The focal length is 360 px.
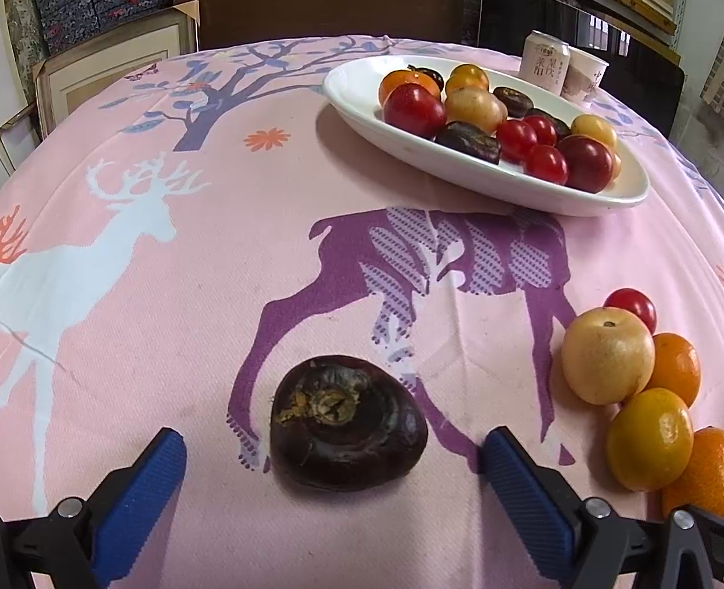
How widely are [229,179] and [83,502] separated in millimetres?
188

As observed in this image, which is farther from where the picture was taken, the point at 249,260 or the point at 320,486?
the point at 249,260

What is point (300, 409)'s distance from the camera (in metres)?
0.097

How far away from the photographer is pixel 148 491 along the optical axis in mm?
73

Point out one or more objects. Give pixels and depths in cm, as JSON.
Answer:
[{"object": "pink deer tablecloth", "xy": [163, 356], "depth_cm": 12.2}]

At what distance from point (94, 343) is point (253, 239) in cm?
8.9

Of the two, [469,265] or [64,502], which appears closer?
[64,502]

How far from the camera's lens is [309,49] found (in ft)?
1.391

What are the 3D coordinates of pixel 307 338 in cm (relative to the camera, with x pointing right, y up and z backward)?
(-2.1, -1.6, -13.4)

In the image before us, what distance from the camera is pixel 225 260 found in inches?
6.17

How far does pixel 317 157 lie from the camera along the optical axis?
21.7 cm

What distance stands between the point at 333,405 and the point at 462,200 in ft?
0.483

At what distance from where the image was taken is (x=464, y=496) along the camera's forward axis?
0.099 metres

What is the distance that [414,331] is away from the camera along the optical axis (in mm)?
139

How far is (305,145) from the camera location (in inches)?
8.93

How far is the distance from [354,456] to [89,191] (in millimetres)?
238

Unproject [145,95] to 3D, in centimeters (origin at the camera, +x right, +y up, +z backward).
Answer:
(-25.2, 25.1, -32.8)

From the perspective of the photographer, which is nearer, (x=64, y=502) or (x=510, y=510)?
(x=64, y=502)
